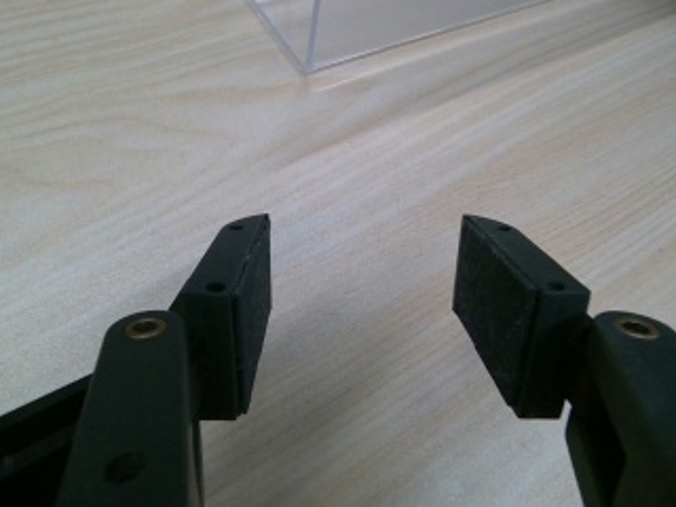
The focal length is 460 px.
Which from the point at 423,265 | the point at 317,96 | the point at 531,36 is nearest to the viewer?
the point at 423,265

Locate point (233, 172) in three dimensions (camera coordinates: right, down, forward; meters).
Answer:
(-0.033, -0.025, 0.143)

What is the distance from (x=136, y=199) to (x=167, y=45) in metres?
0.066

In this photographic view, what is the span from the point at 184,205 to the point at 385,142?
0.070 metres

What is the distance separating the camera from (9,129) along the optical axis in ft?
0.447

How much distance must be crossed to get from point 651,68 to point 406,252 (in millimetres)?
161

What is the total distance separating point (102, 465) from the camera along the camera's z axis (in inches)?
1.79

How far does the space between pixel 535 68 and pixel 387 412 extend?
156 millimetres

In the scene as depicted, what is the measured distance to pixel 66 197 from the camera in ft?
0.425

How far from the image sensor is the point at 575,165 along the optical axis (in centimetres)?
16.9

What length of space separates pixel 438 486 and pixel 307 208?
8.4cm

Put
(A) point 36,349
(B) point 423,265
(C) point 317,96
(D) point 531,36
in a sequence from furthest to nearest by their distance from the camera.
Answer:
(D) point 531,36 → (C) point 317,96 → (B) point 423,265 → (A) point 36,349

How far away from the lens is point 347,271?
0.133 meters

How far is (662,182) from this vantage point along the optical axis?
0.172 metres

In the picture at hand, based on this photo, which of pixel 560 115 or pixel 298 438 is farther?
pixel 560 115

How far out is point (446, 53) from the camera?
18.6 centimetres

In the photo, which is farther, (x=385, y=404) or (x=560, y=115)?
(x=560, y=115)

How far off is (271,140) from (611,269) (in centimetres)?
11.9

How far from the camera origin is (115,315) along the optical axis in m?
0.117

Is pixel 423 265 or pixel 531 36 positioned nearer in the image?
pixel 423 265

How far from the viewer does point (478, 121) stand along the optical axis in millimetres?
171

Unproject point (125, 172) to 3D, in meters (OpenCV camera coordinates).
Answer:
(-0.064, -0.024, 0.137)

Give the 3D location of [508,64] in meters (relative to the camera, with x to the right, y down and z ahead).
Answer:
(0.070, -0.078, 0.189)
